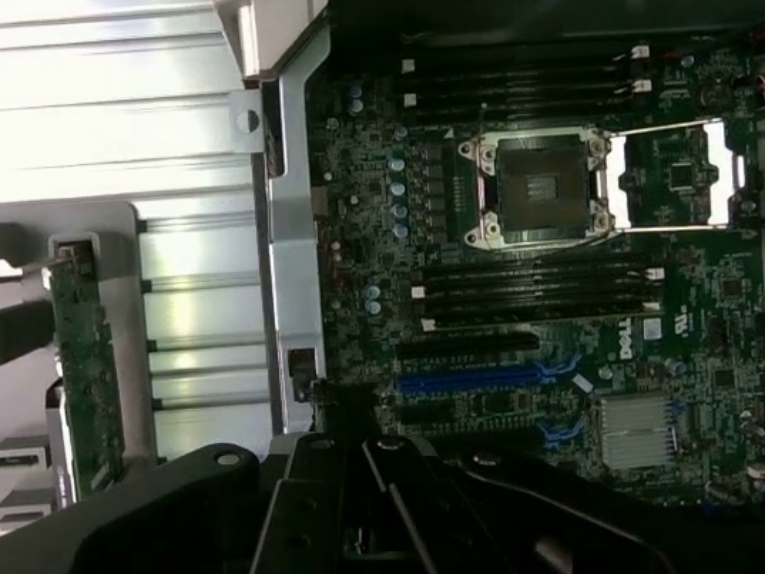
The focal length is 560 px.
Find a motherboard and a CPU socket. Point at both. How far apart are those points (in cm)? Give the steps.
Motherboard: pixel (539, 242), depth ≈ 35.3 cm
CPU socket: pixel (539, 181), depth ≈ 35.1 cm
Difference across the image ≈ 3.9 cm
Depth difference = 35.3 - 35.1 = 0.2 cm
Total distance = sqrt(difference across the image^2 + depth difference^2) = sqrt(3.9^2 + 0.2^2) = 3.9 cm
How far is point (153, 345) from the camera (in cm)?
37.1
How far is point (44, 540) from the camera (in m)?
0.077
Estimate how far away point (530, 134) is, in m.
0.351
